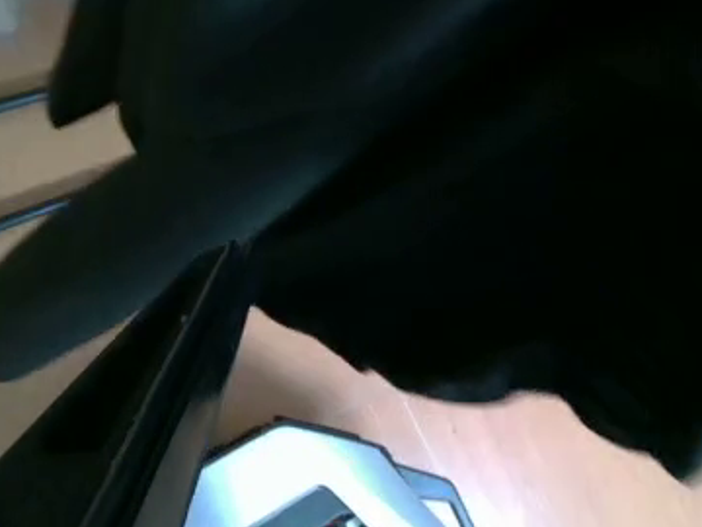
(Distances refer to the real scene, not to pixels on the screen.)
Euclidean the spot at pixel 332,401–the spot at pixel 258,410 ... 0.13 m.
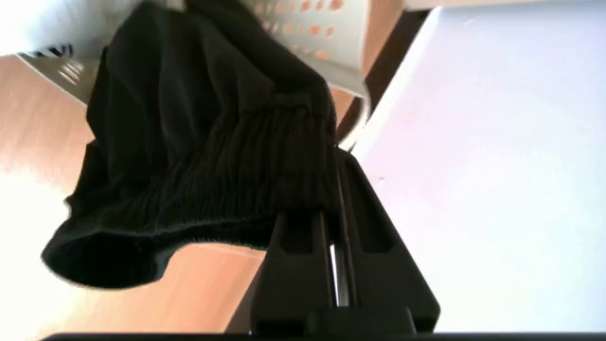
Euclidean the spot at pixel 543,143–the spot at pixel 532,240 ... 0.16 m.
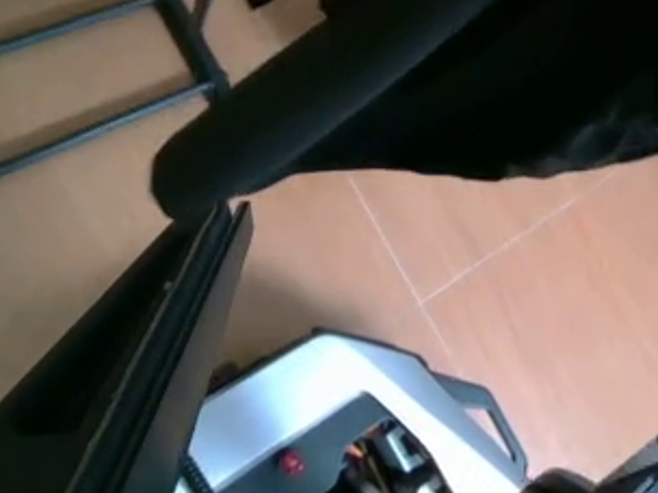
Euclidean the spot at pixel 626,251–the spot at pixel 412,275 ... 0.54 m.
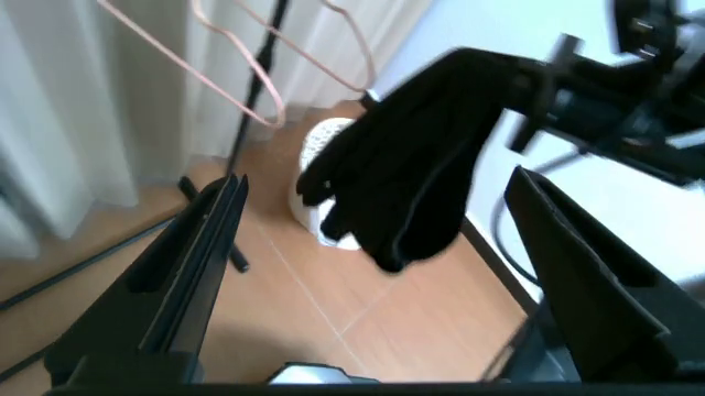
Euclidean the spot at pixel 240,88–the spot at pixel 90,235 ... 0.66 m.
